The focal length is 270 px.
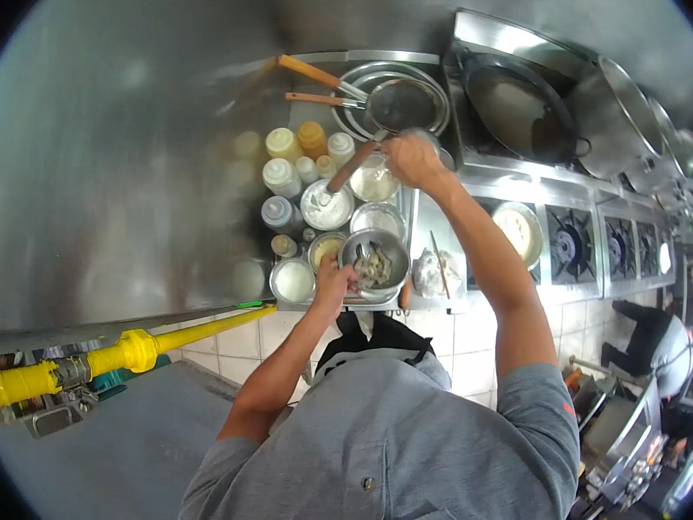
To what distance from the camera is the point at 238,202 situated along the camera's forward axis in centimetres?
59.3

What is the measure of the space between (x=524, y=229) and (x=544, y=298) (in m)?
1.06

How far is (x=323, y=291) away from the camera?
48.8 cm

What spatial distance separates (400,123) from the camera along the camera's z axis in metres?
0.70

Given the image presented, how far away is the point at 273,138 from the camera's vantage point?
21.97 inches

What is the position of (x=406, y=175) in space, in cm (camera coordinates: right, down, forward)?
(9.6, -13.5, 40.7)

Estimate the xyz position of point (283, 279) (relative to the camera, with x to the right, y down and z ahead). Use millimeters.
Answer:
(-176, 55, 731)

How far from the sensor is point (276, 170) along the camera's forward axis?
562 millimetres

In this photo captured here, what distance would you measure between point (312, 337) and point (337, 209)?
36.2 cm

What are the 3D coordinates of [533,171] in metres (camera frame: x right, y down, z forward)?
(0.670, -0.320, 0.749)

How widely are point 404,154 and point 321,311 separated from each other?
0.31m

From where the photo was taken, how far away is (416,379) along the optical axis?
43.2 centimetres

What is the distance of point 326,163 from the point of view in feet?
2.12

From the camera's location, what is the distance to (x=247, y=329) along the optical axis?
1486 millimetres

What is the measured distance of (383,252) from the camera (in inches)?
24.10

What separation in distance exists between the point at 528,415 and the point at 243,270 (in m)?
0.67
